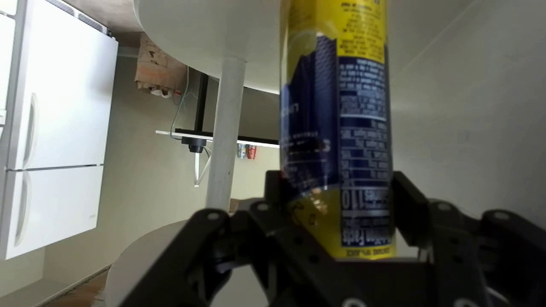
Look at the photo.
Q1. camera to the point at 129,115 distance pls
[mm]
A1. 2550 mm

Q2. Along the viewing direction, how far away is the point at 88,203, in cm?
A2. 230.2 cm

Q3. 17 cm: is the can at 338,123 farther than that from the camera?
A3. nope

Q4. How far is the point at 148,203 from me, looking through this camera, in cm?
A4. 258.4 cm

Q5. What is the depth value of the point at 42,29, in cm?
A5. 174.2 cm

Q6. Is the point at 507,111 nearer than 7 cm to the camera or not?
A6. nope

